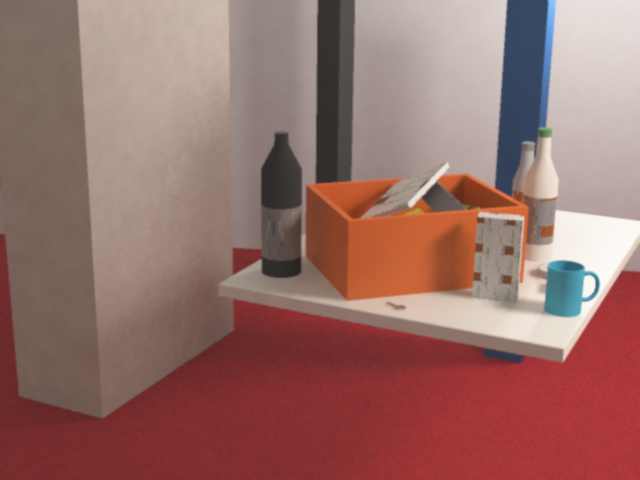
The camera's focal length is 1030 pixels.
Given the bottle located at x=281, y=211 and point x=539, y=11, return the one farther from the camera.
Answer:
Point x=539, y=11
Given the book located at x=406, y=192 and point x=339, y=430, return the one farther from the camera.
Answer:
Point x=339, y=430
Given the mug located at x=567, y=288 and point x=278, y=335, return the one farther from the camera.
Answer:
Point x=278, y=335
i need the depth for point x=502, y=248
Don't use digits.
Answer:
Two hundred seven centimetres
Depth to point x=290, y=245, please. Don't use digits.
Answer:
Two hundred twenty-one centimetres
what is distance of point x=371, y=313 to the camera
Don't use digits.
Answer:
Two hundred four centimetres
What's the length of the vector from the bottle located at x=281, y=211 to the mug located at x=567, y=288? Don't use digits.
Answer:
Sixty-one centimetres
Estimate the camera's range to point x=383, y=256. Don't use digits.
Answer:
Two hundred nine centimetres
